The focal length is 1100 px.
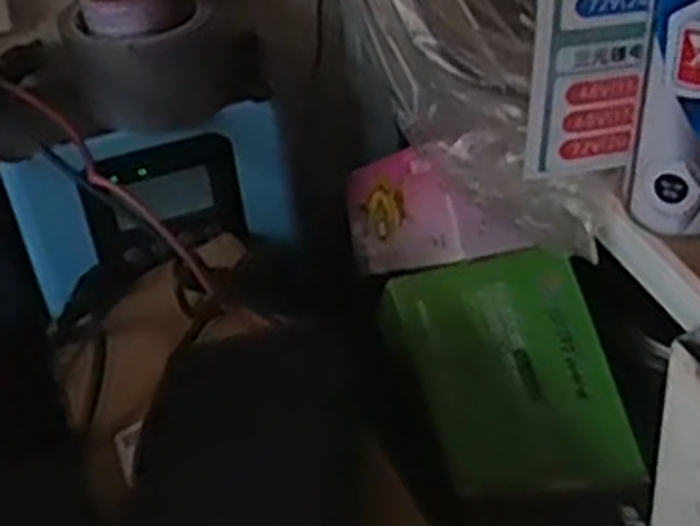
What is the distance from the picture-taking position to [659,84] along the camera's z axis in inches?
18.08

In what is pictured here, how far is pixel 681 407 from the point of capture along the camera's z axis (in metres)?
0.484

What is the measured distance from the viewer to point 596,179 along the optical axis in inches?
20.92

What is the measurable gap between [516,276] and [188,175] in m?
0.238

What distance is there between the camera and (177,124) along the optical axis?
743mm

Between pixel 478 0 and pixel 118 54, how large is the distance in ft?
0.891

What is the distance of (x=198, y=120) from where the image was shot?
2.463 feet

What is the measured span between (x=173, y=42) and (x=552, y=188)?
288 mm

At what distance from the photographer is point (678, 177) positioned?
475mm

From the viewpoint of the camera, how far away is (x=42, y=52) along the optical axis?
77.8 cm

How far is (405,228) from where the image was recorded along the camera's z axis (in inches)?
29.50

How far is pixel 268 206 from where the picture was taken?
2.617 feet

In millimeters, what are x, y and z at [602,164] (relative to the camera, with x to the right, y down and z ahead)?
(121, -48, 516)

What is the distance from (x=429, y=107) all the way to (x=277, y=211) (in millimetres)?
249

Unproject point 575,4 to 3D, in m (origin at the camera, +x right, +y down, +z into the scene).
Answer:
(0.098, -0.112, 0.468)

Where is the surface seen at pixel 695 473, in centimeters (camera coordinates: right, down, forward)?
(15.9, 9.8, 48.8)

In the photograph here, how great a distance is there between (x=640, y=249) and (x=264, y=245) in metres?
0.357
